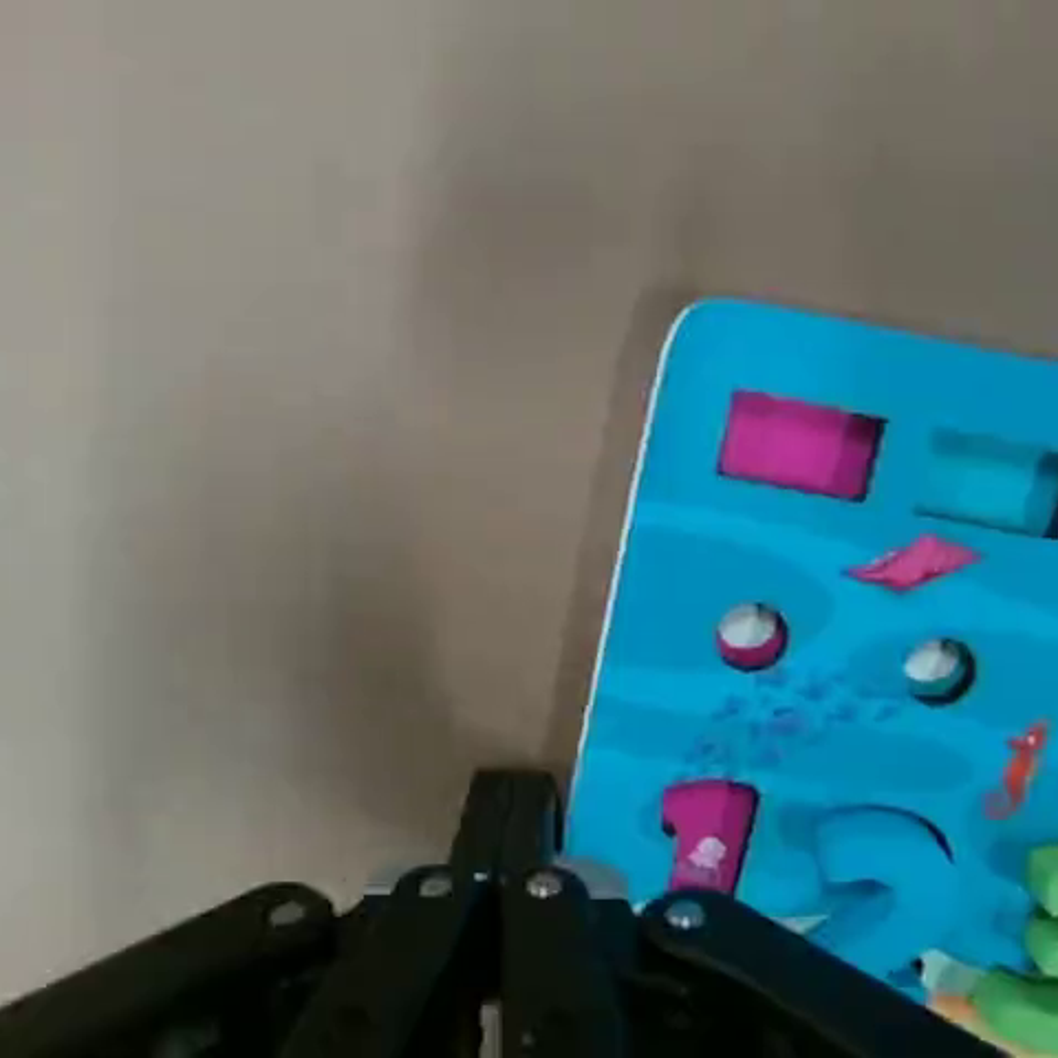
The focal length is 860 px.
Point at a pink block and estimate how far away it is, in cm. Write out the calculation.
Position in the image: (785, 441)
Edges: (725, 430), (872, 460)
Span in the image = √((872 - 725)² + (460 - 430)²) = 150 px
Actual span ≈ 2.5 cm
Depth = focal length × actual span / span in the image = 860 × 2.5 / 150 = 14.3 cm
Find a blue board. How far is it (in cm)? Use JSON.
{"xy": [981, 556], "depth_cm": 14.0}
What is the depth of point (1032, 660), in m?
0.144
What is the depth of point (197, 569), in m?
0.150
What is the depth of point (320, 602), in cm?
15.0
